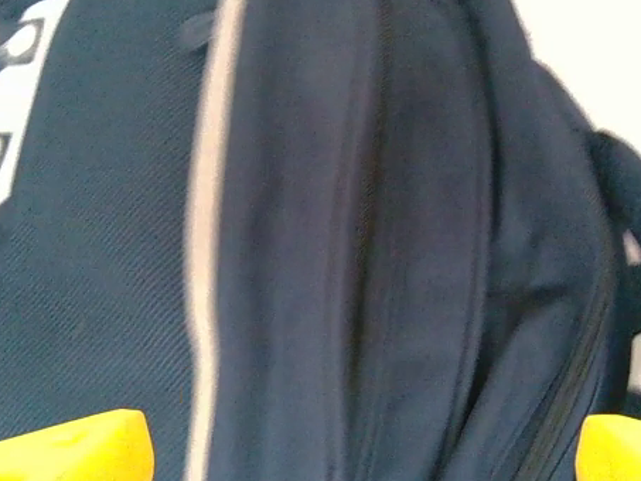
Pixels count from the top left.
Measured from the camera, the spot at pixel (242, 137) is eighteen centimetres away.
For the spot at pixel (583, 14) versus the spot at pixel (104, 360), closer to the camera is the spot at pixel (104, 360).
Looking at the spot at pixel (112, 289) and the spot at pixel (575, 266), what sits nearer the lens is the spot at pixel (575, 266).
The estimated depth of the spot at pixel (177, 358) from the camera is eighteen centimetres.
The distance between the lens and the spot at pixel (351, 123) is seventeen centimetres.
